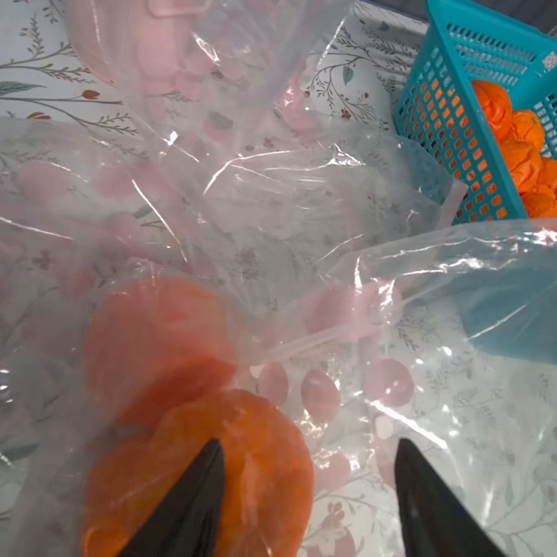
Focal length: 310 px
how far do the fingers have to go forward to get to the orange at (494,99)
In millimetres, please.
337 mm
Operator question: how far should I jog the arm left/right and up/down to center on the orange at (494,99) (millimetres)?
right by 211 mm; up by 97 mm
